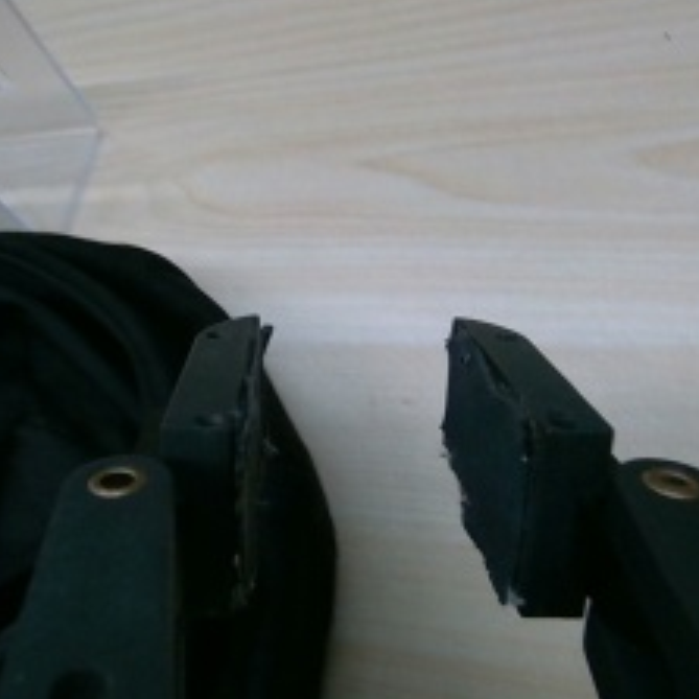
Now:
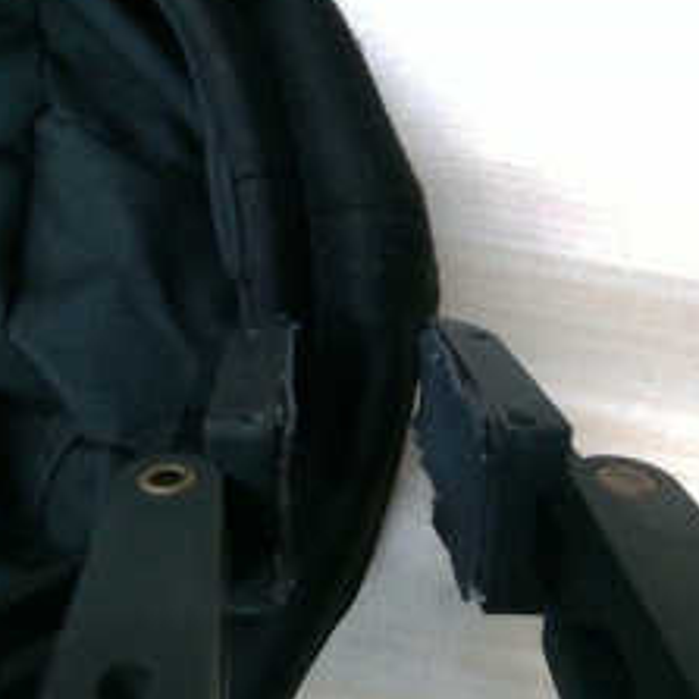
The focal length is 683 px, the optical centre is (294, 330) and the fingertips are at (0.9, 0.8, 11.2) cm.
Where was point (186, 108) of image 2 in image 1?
[133, 409]
